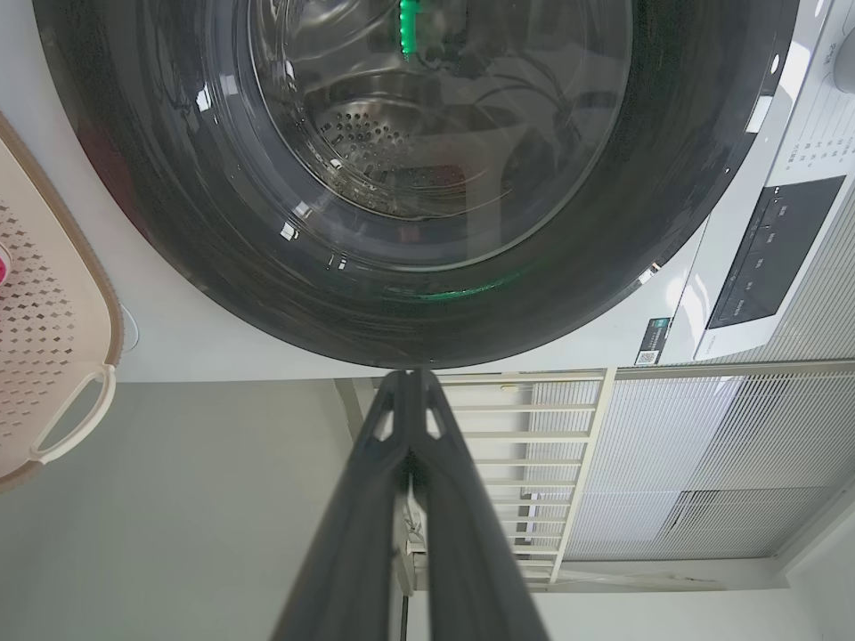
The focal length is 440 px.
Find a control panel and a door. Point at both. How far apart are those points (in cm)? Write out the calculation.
Control panel: at (766, 258), depth ≈ 36.5 cm
Door: at (196, 231), depth ≈ 37.2 cm
Offset across the image ≈ 49.0 cm
Depth offset = 37.2 − 36.5 = 0.7 cm
Straight-line distance = √(offset across the image² + depth offset²) = √(49.0² + 0.7²) = 49.0 cm
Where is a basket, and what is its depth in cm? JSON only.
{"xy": [61, 294], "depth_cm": 42.9}
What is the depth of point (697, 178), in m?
0.311
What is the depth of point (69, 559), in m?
0.561
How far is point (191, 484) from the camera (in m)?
0.852
